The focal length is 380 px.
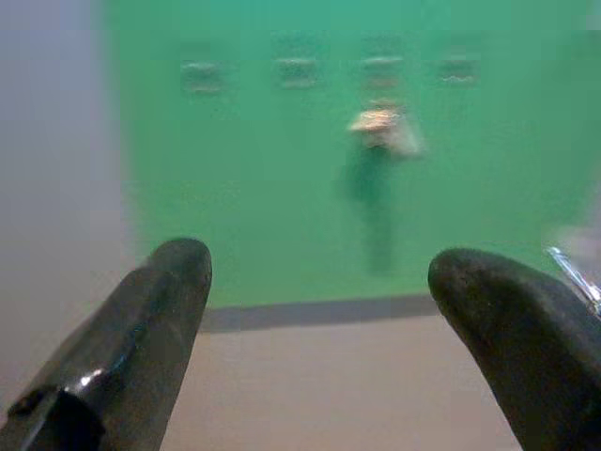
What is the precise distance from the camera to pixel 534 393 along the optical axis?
2.61 inches

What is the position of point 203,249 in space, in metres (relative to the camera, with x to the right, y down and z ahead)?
(-0.026, 0.006, 0.098)

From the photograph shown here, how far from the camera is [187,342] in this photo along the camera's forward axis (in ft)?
0.278

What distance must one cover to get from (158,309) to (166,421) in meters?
0.026

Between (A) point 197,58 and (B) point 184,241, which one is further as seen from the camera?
(A) point 197,58

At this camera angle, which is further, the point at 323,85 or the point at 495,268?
the point at 323,85

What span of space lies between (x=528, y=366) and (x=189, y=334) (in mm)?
68

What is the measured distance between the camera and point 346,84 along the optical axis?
435 millimetres

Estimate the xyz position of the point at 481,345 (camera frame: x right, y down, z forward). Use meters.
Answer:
(0.038, 0.026, 0.081)

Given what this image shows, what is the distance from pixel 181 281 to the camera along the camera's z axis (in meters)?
0.080

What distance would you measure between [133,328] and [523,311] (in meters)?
0.068

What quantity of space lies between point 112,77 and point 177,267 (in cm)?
38.9

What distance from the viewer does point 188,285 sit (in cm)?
8.4

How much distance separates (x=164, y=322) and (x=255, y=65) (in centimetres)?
39.4

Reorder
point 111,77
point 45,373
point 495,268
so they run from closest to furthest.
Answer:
point 45,373, point 495,268, point 111,77

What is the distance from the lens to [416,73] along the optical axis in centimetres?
44.2

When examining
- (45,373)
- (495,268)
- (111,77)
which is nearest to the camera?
(45,373)

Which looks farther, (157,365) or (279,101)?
(279,101)

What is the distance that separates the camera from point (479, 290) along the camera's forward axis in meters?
0.081

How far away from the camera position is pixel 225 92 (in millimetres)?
419

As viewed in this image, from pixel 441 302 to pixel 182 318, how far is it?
0.199ft

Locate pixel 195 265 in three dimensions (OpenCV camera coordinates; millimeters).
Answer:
(-25, 10, 90)

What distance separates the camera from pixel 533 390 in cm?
6.6
